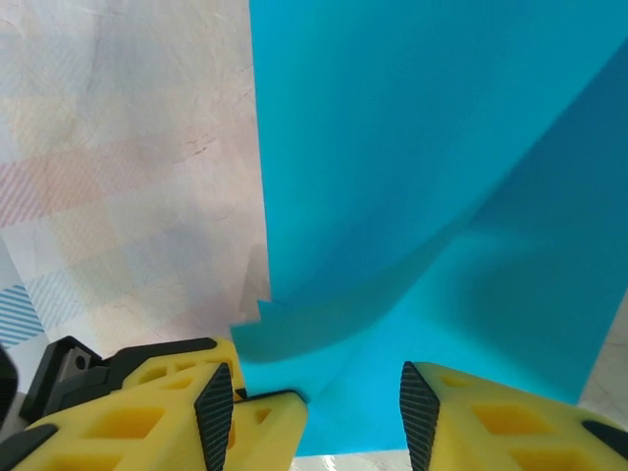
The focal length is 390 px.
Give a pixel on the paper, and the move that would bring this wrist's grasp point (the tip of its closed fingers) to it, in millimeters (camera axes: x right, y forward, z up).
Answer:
(432,196), offset (28, -2, 45)

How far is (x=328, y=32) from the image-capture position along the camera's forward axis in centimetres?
9.2

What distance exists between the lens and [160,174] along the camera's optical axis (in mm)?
174

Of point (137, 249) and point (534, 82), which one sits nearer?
point (534, 82)

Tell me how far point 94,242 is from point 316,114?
0.23 metres

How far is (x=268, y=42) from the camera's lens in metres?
0.10

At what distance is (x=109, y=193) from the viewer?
22.1 centimetres

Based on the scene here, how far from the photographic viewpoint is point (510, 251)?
8.4 cm

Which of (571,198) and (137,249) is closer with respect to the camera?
(571,198)

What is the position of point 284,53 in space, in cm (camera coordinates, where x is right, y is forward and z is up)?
(-0.7, 10.3, 4.9)

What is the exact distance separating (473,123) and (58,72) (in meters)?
0.22

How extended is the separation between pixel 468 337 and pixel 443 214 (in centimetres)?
3.3

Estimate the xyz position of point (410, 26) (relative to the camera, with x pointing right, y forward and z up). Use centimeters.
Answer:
(2.1, 7.9, 4.4)

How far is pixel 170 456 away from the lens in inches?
2.30

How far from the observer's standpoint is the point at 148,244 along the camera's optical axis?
209 millimetres

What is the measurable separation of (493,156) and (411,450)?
0.07 meters

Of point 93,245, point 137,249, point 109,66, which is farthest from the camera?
point 93,245

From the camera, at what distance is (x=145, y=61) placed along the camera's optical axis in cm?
15.1
